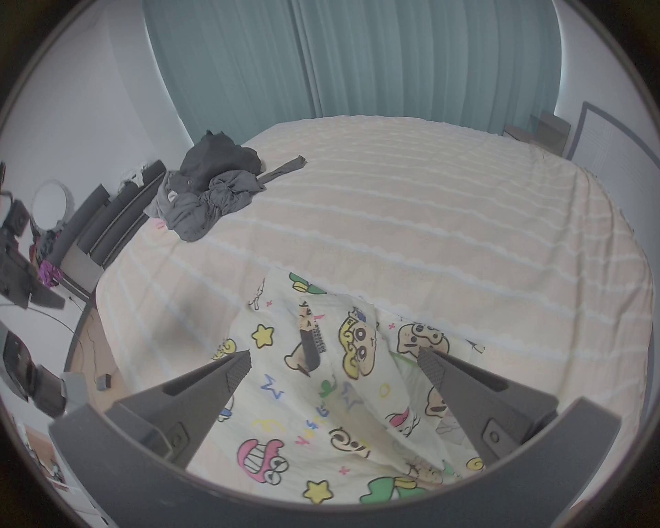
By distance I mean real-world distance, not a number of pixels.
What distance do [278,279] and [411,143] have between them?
0.651 metres

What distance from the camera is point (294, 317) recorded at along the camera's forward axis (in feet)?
0.504

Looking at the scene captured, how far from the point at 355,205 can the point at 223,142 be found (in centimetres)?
44.7

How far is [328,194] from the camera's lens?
37.6 centimetres

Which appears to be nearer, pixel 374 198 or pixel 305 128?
pixel 374 198

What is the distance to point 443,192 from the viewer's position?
328 mm

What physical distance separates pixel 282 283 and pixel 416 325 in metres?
0.147

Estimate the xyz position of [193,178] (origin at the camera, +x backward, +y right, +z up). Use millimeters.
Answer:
(-374, -366, 230)

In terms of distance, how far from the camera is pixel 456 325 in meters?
0.180

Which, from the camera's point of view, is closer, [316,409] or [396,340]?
[316,409]

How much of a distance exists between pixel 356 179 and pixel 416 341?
367 mm

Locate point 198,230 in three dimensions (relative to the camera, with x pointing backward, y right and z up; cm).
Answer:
(-35.8, -30.9, 8.0)

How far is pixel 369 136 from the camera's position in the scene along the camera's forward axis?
1.937 ft

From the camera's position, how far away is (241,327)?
6.26 inches

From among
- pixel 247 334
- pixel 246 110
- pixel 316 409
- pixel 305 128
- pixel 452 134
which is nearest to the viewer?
pixel 316 409

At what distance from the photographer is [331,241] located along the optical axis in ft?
0.950

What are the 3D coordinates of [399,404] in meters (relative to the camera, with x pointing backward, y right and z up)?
(-0.121, 0.060, -0.119)

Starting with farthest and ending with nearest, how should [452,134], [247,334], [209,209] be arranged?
[452,134]
[209,209]
[247,334]

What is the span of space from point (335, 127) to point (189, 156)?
0.661m

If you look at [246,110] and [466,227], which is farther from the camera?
[246,110]

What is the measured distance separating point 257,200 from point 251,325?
35.6 cm

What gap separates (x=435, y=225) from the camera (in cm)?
27.5

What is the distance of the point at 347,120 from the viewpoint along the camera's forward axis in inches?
31.39
